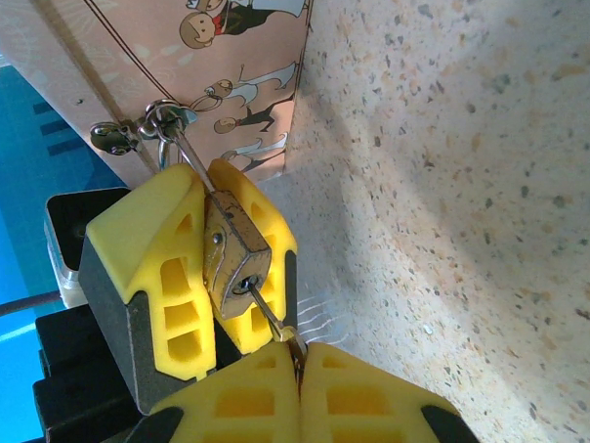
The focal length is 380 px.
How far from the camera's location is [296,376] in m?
0.075

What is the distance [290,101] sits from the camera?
0.168 metres

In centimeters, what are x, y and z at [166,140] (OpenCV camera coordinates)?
(-4.6, -2.9, 13.6)

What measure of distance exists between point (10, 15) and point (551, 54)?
11.1 centimetres

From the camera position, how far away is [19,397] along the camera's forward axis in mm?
642

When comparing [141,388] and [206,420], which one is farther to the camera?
[141,388]

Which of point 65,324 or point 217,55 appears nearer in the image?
point 217,55

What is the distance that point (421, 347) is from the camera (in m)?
0.135

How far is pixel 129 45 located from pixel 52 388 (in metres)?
0.114

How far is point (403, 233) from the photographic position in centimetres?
11.7

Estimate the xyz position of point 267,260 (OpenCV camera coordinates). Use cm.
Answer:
(-0.8, 1.1, 10.6)

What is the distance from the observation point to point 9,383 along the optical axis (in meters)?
0.643

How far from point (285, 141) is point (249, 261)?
119mm

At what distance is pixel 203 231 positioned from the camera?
0.112 metres

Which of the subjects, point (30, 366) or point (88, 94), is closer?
point (88, 94)

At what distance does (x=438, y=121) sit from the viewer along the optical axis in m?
0.082

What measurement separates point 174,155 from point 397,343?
0.385 ft
